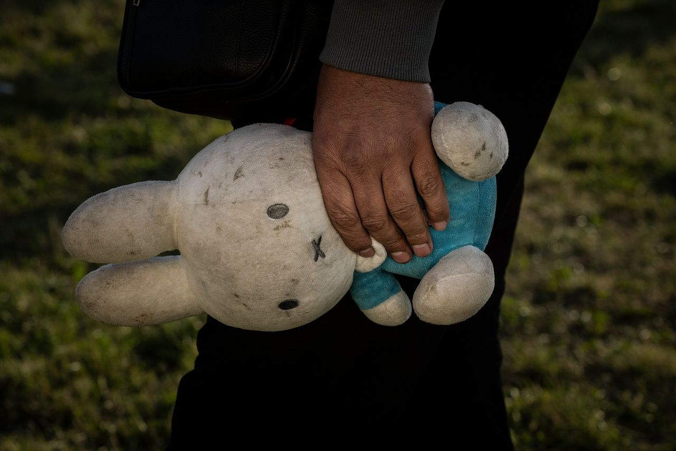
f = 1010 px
Estimate, in the real 3D scene, the distance from the spot at x=457, y=267 to the stuffed animal at x=282, y=238. I need it in centimetres. Tell me briefly. 13.7 centimetres or so.
From this vantage point, how far off is the stuffed animal at x=282, y=238? I need it in centimetres. Tell me briefly. I'd estimate 75.7 centimetres.
does the spot at x=391, y=236 exceed 40 centimetres in distance from the camera
Write 1 for yes and 0 for no. 1
How far from the camera would you say the spot at x=344, y=252 is? I need it in centimetres. Tell me briefly. It's 79.1 centimetres away.
Could you estimate how far the spot at x=524, y=120 is from the camera? I need it in centimetres. Tell me briefly. Close to 89.2 centimetres.
